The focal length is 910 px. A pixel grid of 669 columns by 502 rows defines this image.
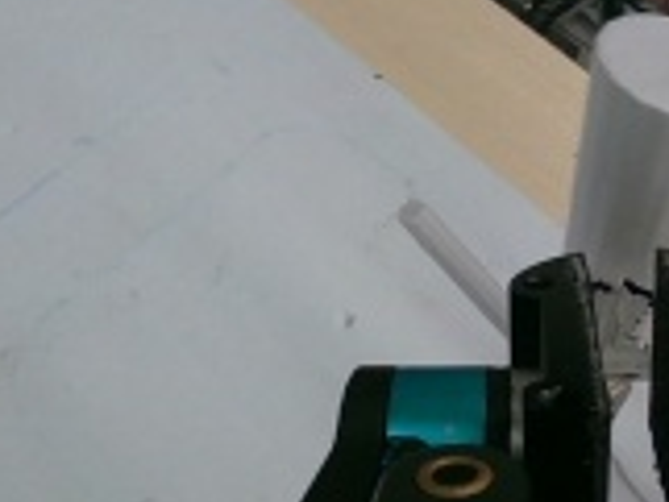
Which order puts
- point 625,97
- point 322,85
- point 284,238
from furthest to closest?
point 322,85
point 284,238
point 625,97

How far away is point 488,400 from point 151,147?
363 mm

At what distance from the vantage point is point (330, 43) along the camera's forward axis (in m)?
0.442

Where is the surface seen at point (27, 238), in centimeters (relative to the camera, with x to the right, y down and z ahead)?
(-12.6, -0.4, 41.7)

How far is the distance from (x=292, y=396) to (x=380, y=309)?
4.9 cm

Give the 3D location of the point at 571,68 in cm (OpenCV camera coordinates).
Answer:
(11.3, -8.8, 42.2)

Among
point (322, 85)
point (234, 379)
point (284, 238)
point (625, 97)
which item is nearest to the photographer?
point (625, 97)

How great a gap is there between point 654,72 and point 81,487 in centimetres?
31.4

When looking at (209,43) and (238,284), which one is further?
(209,43)

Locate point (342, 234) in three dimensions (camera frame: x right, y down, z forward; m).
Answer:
(0.005, -0.007, 0.394)

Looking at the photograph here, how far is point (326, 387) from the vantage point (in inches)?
14.34

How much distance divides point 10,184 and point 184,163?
0.075 m

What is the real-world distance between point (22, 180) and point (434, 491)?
39.4 cm

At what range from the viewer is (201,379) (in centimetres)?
37.4

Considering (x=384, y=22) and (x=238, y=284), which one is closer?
(x=238, y=284)

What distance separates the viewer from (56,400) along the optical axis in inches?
14.99

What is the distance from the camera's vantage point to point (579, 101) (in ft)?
1.348

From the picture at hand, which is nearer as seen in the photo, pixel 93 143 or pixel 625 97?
pixel 625 97

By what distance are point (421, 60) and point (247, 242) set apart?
0.121 metres

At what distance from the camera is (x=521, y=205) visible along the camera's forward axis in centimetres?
38.6

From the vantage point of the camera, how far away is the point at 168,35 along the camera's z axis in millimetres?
459

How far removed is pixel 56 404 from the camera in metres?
0.380

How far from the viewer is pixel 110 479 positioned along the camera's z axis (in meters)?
0.362
